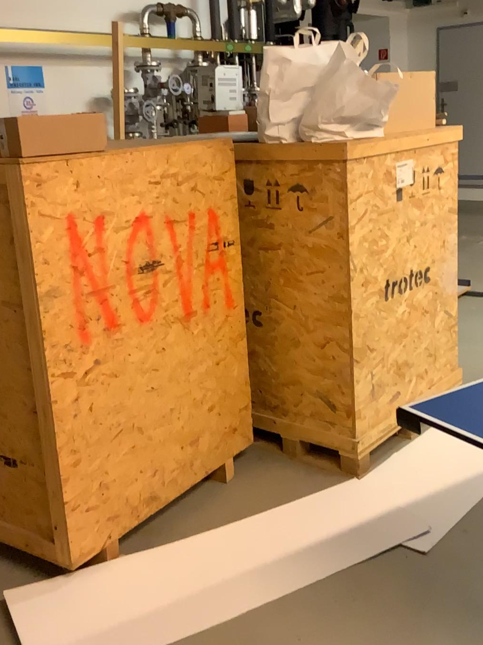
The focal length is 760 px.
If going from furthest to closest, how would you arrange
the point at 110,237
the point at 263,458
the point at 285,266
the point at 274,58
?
the point at 263,458 > the point at 285,266 > the point at 274,58 > the point at 110,237

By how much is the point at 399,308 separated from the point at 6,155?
1.78m

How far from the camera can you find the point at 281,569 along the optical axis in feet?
8.50

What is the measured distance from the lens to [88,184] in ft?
7.85

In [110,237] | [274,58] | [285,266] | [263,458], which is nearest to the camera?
[110,237]

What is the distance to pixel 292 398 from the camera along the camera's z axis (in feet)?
10.9

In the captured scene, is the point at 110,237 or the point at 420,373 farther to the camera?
the point at 420,373

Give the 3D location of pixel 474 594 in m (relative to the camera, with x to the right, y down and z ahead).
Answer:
(0.73, 0.85, 2.40)

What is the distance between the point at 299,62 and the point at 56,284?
1309 millimetres

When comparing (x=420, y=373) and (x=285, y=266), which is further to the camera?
(x=420, y=373)

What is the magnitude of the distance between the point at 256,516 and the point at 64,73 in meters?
2.76

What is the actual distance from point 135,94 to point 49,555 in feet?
9.38

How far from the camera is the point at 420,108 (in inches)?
122

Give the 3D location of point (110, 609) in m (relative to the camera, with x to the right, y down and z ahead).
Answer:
(-0.40, 0.88, 2.43)

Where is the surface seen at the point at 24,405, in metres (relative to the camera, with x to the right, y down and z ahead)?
(-0.70, 0.27, 2.52)

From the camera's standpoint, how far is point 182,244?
2.81 metres

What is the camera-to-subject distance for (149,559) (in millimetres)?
2673

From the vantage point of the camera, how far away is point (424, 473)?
3139mm

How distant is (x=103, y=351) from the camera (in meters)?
2.54

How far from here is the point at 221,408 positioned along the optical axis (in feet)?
10.4

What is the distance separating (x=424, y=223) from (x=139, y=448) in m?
1.62

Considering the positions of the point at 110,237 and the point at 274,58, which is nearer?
the point at 110,237

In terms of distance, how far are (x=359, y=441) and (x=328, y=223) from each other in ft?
3.07
